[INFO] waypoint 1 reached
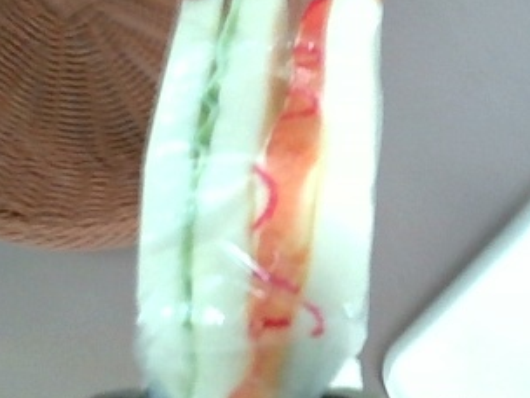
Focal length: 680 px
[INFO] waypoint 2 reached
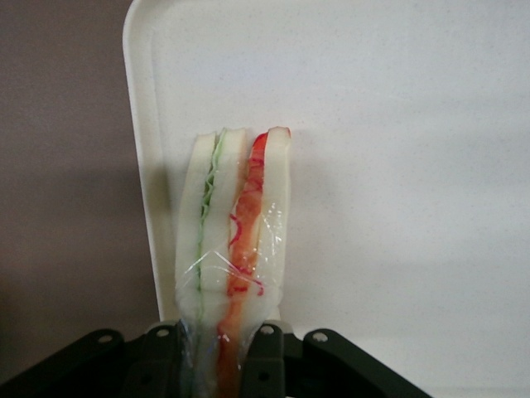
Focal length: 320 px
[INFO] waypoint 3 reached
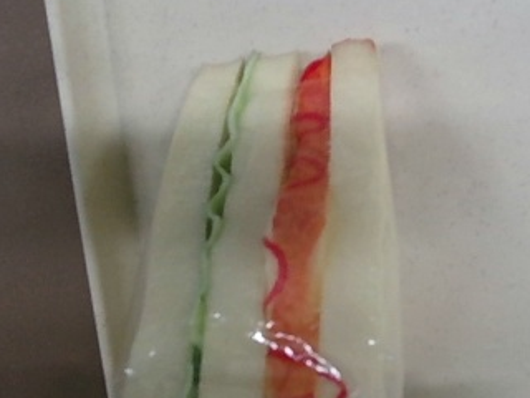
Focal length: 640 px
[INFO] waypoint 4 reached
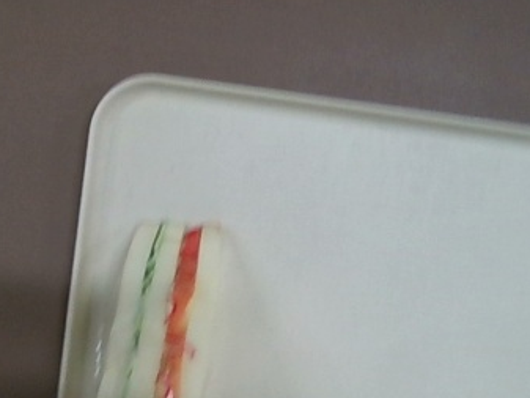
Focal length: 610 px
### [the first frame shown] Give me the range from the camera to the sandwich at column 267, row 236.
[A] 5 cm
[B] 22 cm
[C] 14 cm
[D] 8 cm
C

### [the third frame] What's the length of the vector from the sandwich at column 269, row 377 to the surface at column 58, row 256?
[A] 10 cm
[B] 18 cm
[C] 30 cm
A

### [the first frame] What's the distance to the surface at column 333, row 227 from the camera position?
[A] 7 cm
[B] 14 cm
B

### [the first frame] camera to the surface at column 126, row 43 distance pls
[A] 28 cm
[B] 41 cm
B

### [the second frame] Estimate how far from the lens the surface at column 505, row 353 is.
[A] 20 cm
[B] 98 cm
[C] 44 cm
A

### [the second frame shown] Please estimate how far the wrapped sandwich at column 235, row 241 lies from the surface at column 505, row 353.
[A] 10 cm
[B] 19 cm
B

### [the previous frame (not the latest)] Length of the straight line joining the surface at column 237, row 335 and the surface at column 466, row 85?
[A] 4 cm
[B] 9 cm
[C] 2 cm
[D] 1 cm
B

